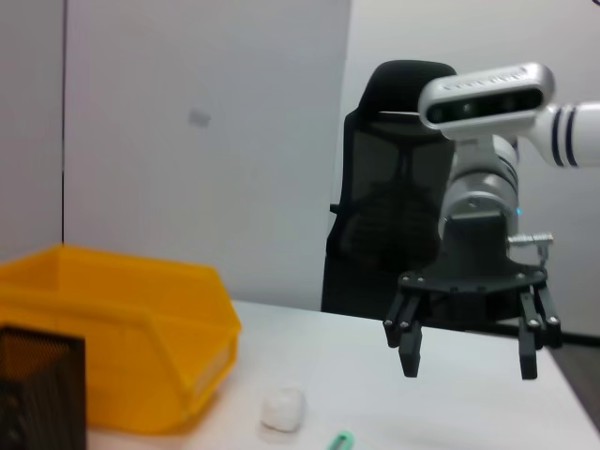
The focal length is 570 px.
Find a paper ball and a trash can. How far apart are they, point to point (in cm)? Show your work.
Paper ball: at (284, 409), depth ≈ 50.8 cm
Trash can: at (123, 328), depth ≈ 46.8 cm
Offset across the image ≈ 15.3 cm
Depth offset = 50.8 − 46.8 = 4.0 cm
Distance = √(offset across the image² + depth offset²) = √(15.3² + 4.0²) = 15.8 cm
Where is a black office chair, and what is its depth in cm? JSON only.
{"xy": [393, 187], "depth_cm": 216.0}
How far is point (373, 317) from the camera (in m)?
1.716
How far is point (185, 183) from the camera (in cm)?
84.3
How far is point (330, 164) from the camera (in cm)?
82.4
